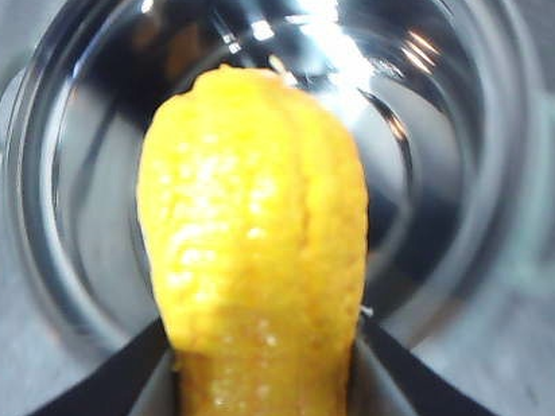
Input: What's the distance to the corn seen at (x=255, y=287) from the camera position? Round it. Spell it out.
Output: Ten centimetres.
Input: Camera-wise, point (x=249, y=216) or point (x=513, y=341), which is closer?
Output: Point (x=249, y=216).
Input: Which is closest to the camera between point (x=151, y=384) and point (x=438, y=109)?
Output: Point (x=151, y=384).
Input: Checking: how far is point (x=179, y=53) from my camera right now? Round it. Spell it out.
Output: Thirty-three centimetres.
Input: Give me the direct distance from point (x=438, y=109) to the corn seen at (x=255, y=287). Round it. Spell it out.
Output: Twenty-five centimetres.
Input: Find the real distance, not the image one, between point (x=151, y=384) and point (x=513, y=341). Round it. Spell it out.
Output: Twenty-nine centimetres.
